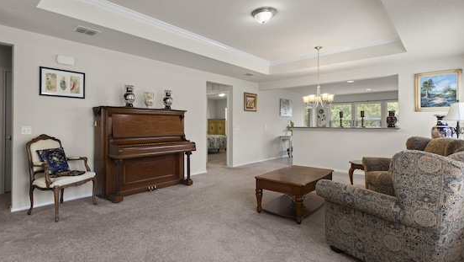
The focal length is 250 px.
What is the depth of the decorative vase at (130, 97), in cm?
398.8
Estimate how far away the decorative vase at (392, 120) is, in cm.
506.6
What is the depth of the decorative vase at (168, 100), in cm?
453.1
